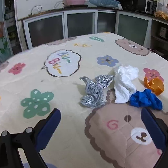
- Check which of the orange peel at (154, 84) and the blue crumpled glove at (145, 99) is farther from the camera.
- Probably the orange peel.
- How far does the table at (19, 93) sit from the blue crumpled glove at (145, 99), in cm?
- Just about 32.8 cm.
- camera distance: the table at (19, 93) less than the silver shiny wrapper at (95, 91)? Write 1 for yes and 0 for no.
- 0
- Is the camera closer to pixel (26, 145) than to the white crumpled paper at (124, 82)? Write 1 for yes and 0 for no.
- 1
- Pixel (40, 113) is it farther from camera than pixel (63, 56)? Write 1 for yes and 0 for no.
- 0
